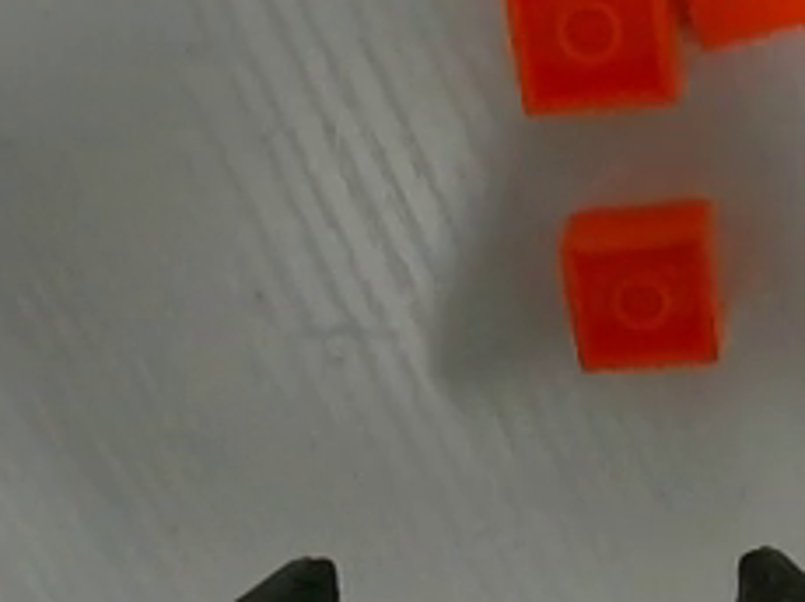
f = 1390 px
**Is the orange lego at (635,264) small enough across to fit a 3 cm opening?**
yes

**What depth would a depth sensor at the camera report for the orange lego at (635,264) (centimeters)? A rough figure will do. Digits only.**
15

